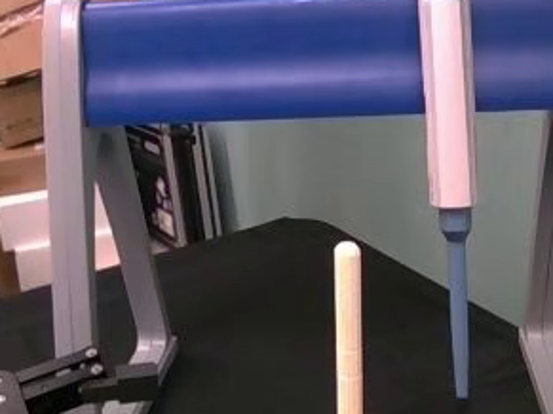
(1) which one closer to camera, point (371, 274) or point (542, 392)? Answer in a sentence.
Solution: Point (542, 392) is closest.
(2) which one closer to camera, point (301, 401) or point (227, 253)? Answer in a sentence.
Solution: Point (301, 401) is closest.
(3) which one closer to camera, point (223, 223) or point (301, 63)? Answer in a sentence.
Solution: Point (301, 63) is closest.
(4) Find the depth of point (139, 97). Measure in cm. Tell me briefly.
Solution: Estimated at 40.5 centimetres.
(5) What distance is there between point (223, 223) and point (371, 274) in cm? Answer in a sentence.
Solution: They're about 114.4 centimetres apart.
